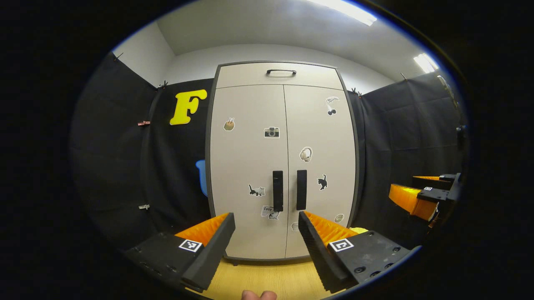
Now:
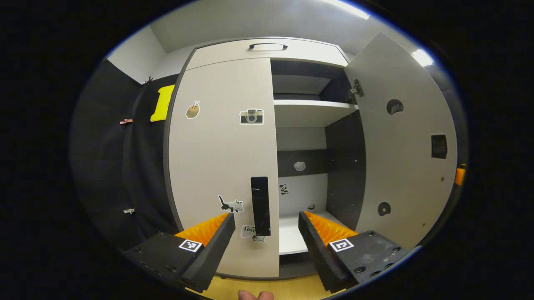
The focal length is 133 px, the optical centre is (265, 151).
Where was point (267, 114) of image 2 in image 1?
[282, 131]
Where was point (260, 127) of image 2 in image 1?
[277, 139]
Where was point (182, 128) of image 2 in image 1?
[221, 138]
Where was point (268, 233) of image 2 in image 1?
[282, 210]
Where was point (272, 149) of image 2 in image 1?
[285, 156]
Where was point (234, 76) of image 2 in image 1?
[258, 100]
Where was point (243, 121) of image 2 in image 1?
[266, 135]
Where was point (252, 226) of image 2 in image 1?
[270, 206]
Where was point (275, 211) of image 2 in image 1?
[286, 195]
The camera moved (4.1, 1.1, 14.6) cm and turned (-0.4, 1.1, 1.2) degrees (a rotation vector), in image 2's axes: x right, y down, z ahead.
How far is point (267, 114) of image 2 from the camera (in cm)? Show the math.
Same point in image 1: (282, 131)
Lens distortion: too large to triangulate
Estimated depth ≈ 27.1 cm
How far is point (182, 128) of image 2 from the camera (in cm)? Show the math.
Same point in image 1: (221, 138)
Lens distortion: too large to triangulate
Estimated depth ≈ 26.5 cm
